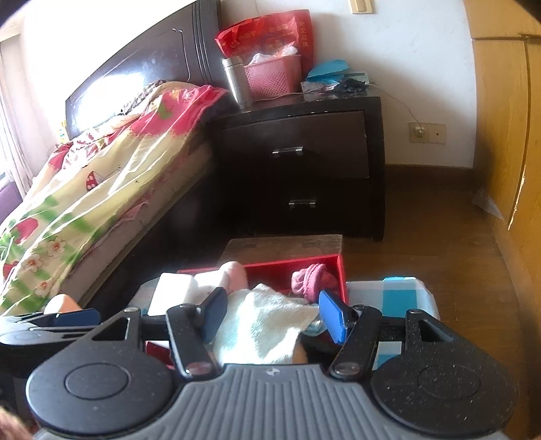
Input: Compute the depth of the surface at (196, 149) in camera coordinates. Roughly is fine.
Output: 73cm
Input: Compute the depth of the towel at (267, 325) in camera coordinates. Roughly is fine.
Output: 24cm
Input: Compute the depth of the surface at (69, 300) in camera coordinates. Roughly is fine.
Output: 24cm
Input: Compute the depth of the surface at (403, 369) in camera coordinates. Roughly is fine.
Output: 5cm
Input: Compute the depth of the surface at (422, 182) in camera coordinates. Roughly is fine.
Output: 95cm
